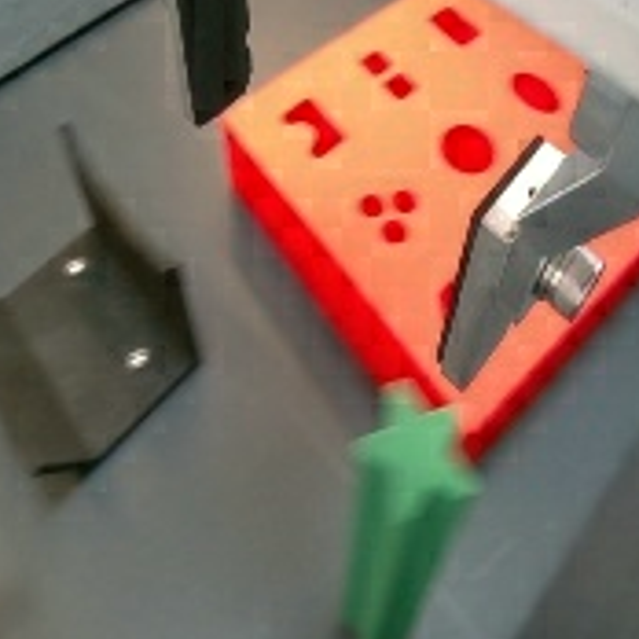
Input: Let me know whether the spot at pixel (526, 526) is farther from the camera than 6 inches.
Output: yes
Input: Estimate the camera's range to the spot at pixel (313, 325). Roughly is fine. Tell me briefly.
Output: The depth at the spot at pixel (313, 325) is 15 inches.
Input: Between the spot at pixel (266, 541) and the spot at pixel (486, 493), what's the distance? Roughly is fine. Use a full sentence.
Output: The distance from the spot at pixel (266, 541) to the spot at pixel (486, 493) is 5 inches.
